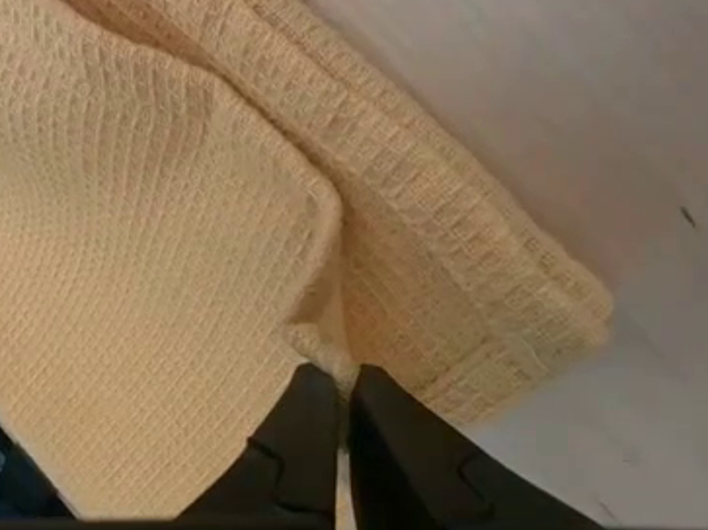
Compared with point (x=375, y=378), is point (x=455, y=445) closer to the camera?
Yep
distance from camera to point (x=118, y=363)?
17.7 centimeters
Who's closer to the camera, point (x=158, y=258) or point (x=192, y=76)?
Point (x=192, y=76)
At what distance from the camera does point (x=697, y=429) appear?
11.9 centimeters
